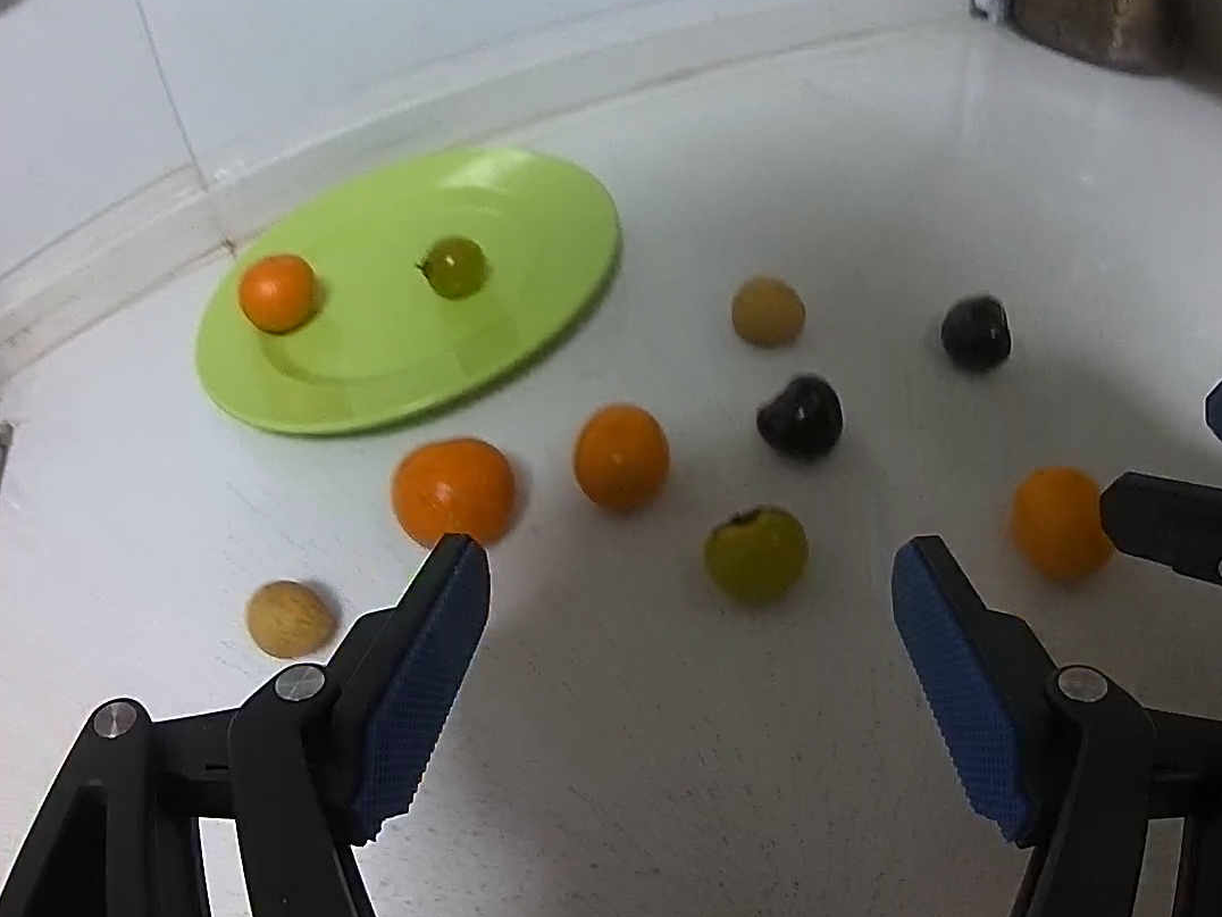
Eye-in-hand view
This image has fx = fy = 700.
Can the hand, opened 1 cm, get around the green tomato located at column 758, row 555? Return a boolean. false
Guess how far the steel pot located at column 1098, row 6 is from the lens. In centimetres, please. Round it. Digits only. 48
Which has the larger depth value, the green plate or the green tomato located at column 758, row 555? green plate
